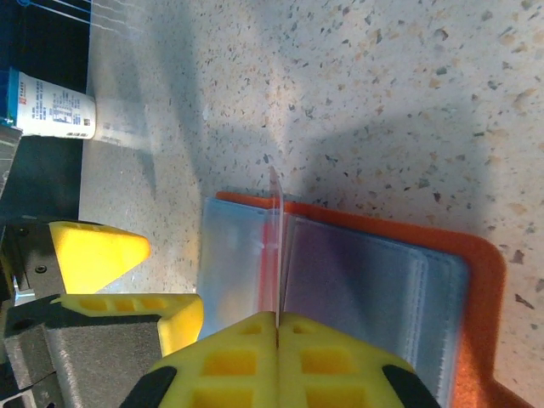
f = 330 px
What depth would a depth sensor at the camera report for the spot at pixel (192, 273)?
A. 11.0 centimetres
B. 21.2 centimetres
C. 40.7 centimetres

B

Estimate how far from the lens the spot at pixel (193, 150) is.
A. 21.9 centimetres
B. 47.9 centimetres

A

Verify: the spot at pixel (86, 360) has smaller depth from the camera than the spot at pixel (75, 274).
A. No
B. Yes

B

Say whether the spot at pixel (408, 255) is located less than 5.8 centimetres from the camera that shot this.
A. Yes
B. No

B

